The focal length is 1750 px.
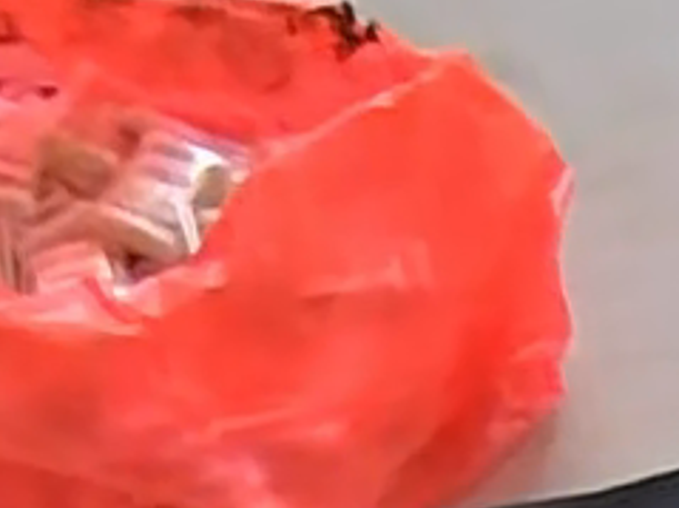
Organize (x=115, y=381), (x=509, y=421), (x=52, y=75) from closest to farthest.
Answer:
(x=115, y=381)
(x=509, y=421)
(x=52, y=75)

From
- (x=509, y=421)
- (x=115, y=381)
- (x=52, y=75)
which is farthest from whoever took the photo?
(x=52, y=75)

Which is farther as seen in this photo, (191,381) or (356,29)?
(356,29)

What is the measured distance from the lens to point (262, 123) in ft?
3.409

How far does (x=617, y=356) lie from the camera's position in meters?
0.972

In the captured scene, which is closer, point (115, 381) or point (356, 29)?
point (115, 381)

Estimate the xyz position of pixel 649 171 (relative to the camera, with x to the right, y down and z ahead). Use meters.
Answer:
(0.189, -0.050, 1.104)

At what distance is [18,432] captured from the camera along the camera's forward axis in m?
0.819

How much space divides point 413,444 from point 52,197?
0.245 metres

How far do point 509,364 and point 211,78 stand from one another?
0.249 m

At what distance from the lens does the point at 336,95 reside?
3.407 feet

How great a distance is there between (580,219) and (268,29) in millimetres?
212

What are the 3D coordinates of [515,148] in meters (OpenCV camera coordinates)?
(0.090, -0.054, 0.915)

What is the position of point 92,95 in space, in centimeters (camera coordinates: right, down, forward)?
(-14.1, -9.1, 99.2)

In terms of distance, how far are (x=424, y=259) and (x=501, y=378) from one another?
8.0cm

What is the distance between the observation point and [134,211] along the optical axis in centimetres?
93.4

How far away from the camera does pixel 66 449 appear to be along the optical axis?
32.53 inches

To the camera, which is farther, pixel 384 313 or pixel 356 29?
pixel 356 29

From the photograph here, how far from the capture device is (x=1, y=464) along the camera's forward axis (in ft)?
2.747

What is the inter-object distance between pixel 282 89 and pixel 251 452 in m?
0.266

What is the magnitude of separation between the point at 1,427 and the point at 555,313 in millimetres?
297

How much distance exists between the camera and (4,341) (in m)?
0.788

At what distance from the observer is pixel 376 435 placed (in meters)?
0.875
